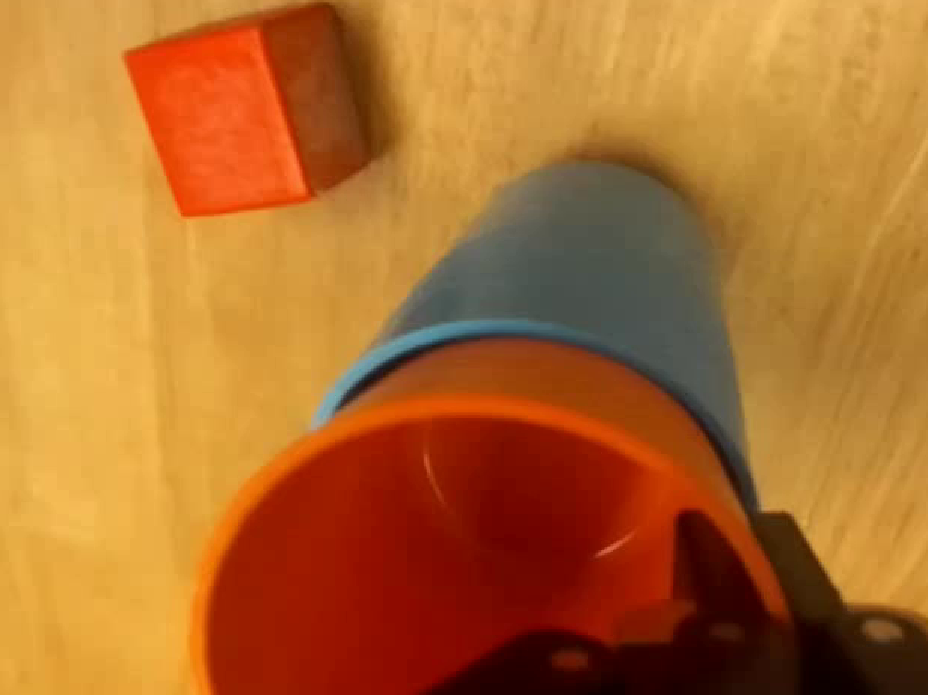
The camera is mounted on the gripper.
[request] An arrow in the image starts at the red block at <243, 86> and ends at the blue cup at <578, 267>. Ignoring vertical movement, which way does it point, left or right?
[reply] right
[request] To stop the red block at <243, 86> from being pushed sideways into the orange cup at <457, 523>, which side of the red block at <243, 86> should a stopper go on, left or right, as the camera sees it?
[reply] right
[request] If you slide a card upward over the picture from the bottom, which of the orange cup at <457, 523> or the blue cup at <578, 267> disappears later?
[reply] the blue cup
